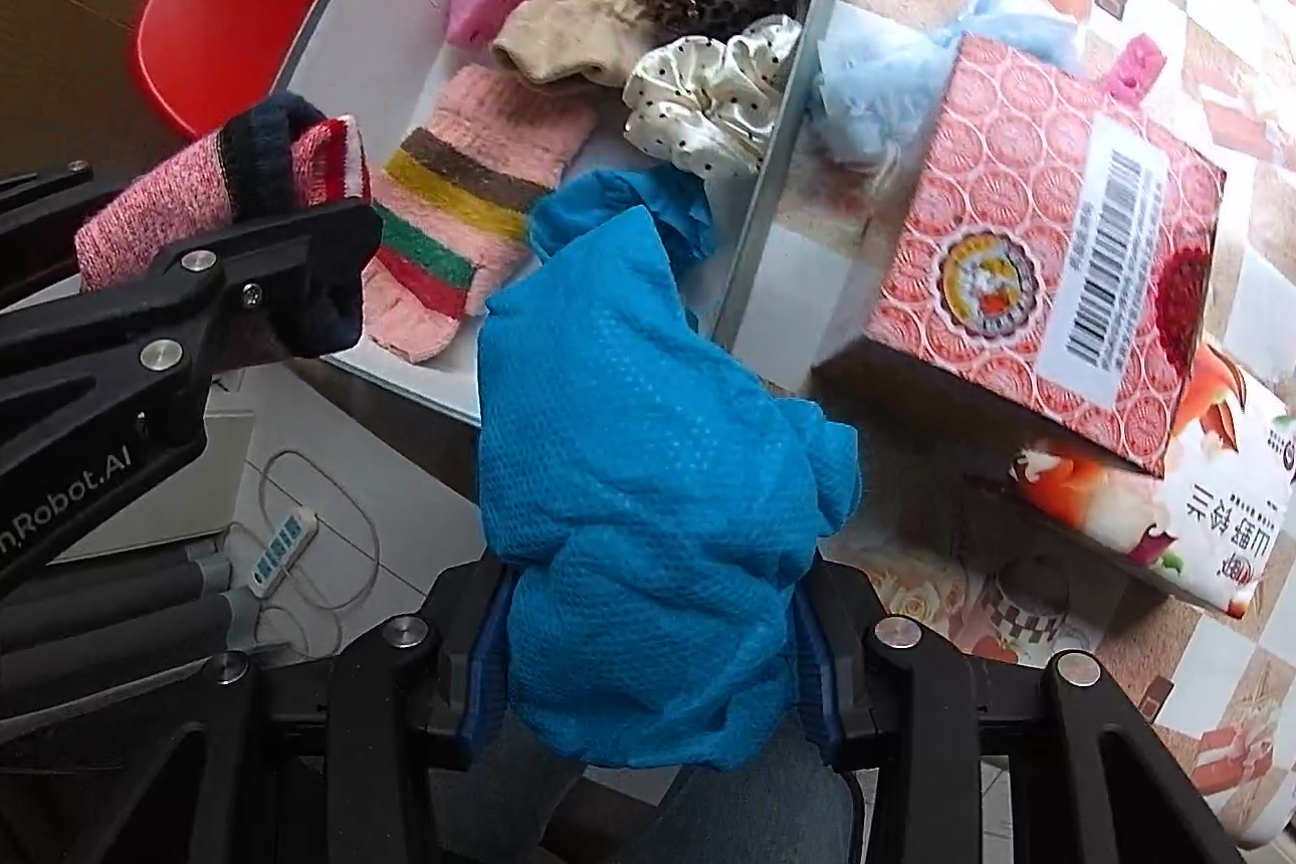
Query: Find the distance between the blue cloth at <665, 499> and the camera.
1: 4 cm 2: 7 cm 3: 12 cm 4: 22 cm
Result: 2
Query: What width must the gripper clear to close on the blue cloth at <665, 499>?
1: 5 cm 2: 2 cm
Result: 1
